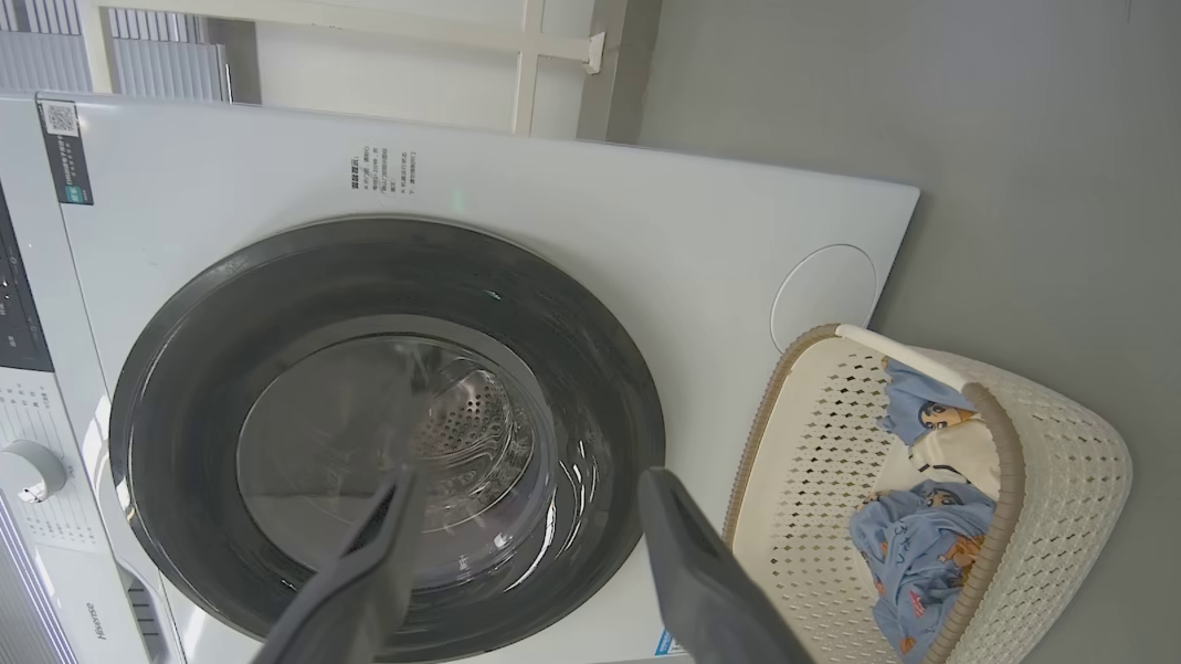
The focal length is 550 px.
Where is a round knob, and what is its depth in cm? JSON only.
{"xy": [27, 468], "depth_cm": 43.2}
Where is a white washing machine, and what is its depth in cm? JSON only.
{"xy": [584, 217], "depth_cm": 41.7}
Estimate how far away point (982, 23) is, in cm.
41.4
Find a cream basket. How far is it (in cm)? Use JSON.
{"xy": [1071, 462], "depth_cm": 29.5}
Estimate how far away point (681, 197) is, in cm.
42.2
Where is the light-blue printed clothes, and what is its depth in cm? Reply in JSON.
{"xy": [916, 550], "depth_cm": 39.0}
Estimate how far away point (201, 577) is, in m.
0.487
